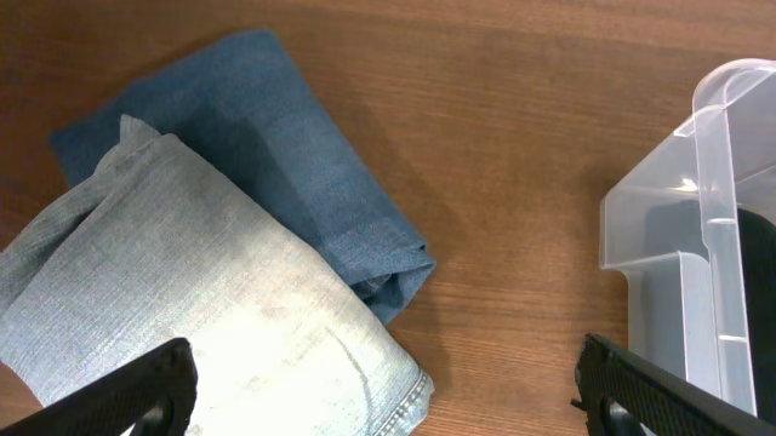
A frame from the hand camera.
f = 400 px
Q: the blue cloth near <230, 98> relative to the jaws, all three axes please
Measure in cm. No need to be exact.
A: 12cm left, 3cm up and 23cm forward
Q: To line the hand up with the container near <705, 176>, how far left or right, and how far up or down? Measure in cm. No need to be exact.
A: 14cm right and 1cm up
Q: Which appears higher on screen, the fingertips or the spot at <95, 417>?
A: the fingertips
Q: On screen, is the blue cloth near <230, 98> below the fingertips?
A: no
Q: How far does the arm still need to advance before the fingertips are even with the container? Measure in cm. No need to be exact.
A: ~10cm
